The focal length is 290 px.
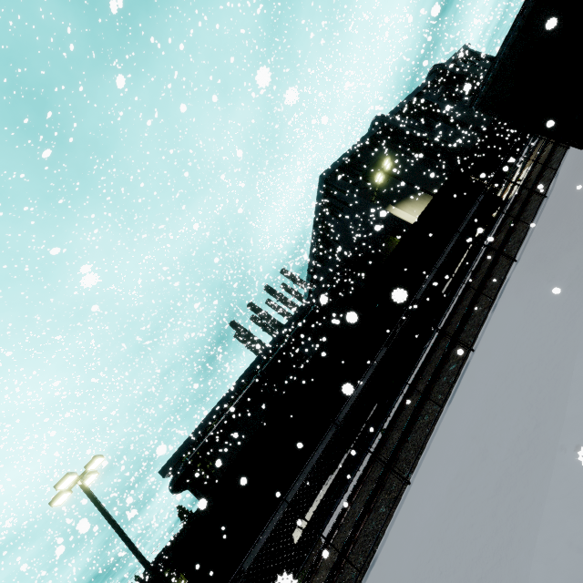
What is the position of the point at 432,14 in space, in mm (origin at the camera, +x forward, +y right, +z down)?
(5875, 2837, -5590)

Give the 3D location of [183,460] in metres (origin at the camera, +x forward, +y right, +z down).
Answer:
(26.95, -9.98, 15.62)

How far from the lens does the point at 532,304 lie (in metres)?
7.04

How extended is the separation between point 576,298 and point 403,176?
30.0 meters

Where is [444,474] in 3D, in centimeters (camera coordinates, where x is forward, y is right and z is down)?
(582, 305, 365)

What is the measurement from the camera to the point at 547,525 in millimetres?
3018

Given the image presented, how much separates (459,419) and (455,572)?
3.09 meters

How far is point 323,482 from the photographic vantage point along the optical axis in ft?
37.3

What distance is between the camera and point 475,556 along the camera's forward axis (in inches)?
164

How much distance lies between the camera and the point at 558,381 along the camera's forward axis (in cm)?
498

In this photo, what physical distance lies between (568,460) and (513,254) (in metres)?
9.65

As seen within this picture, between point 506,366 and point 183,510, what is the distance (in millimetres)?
96392

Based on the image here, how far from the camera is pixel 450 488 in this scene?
531 centimetres

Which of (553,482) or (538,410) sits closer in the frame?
(553,482)

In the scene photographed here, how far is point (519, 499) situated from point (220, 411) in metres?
27.9

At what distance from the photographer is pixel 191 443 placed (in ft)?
88.1

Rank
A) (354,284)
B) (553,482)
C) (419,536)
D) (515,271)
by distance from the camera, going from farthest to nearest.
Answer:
(354,284) → (515,271) → (419,536) → (553,482)

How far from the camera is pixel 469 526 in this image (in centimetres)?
450

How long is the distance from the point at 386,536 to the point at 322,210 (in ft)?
105

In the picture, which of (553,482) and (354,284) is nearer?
(553,482)

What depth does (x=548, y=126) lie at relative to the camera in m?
6.96

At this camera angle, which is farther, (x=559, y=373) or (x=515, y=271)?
(x=515, y=271)

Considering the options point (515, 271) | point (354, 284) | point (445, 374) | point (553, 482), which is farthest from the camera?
point (354, 284)
